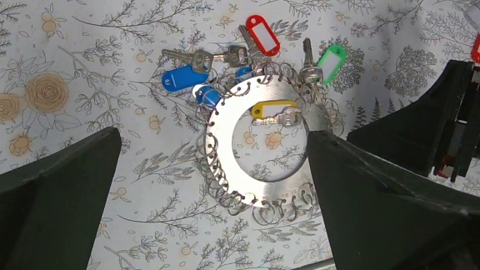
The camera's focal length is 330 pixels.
How far to the side of the end effector does the yellow-tagged key at pixel 265,109 lie (inches)?
Taken left-right from the claw, the yellow-tagged key at pixel 265,109 is located 2.0 in to the right.
What forward advance puts the fingertips level with the yellow-tagged key at pixel 265,109 (inches)?
The fingertips would draw even with the yellow-tagged key at pixel 265,109 after a forward move of 4.9 in.
Which is closer to the manipulator's fingertips, the green tag at pixel 332,61 or the blue-tagged key at pixel 183,77?
Checking the green tag at pixel 332,61 against the blue-tagged key at pixel 183,77, the one nearer my gripper is the blue-tagged key.
